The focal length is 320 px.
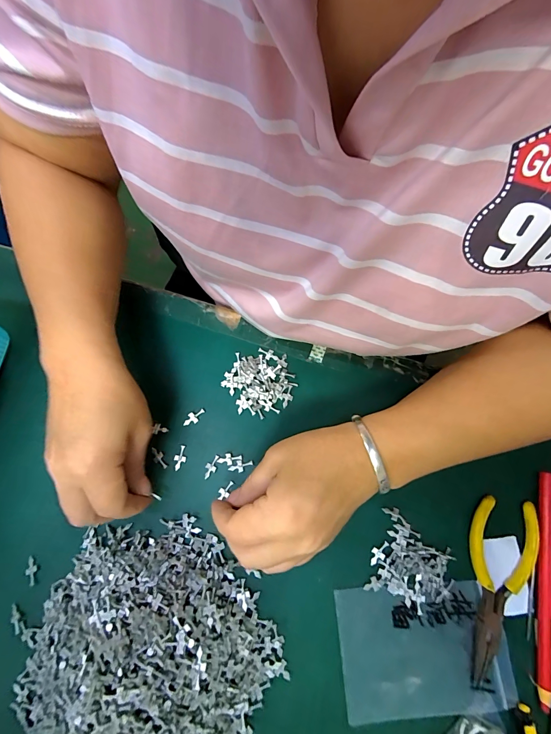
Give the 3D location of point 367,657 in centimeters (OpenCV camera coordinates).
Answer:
(6.9, 21.7, 23.7)

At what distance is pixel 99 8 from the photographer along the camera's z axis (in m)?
0.139

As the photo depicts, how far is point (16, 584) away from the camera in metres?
0.257

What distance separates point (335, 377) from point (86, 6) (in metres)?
0.266

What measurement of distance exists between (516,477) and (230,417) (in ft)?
0.828

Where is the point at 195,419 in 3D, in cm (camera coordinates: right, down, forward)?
(-7.2, 4.8, 28.7)

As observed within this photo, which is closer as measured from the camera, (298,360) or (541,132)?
(541,132)

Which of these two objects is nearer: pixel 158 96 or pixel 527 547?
pixel 158 96

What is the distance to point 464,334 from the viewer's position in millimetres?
203

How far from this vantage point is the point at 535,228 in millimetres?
134

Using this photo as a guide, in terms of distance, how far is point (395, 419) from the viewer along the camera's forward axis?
21.5cm

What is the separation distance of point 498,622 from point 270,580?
6.73 inches

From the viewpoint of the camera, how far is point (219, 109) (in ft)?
0.517

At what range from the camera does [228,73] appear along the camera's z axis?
0.145m

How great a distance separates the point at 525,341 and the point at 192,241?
0.238 meters

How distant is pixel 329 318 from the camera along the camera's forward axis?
0.742ft

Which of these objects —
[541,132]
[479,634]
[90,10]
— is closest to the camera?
[541,132]

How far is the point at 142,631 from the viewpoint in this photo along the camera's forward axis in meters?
0.216

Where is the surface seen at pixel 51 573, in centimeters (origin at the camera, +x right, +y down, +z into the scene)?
(-18.3, 16.8, 25.9)

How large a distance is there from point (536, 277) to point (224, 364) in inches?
9.07

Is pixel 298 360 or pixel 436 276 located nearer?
pixel 436 276

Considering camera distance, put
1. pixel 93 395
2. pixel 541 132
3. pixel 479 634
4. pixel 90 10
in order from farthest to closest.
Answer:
pixel 479 634 > pixel 93 395 > pixel 90 10 > pixel 541 132

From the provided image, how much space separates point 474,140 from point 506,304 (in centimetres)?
9.2
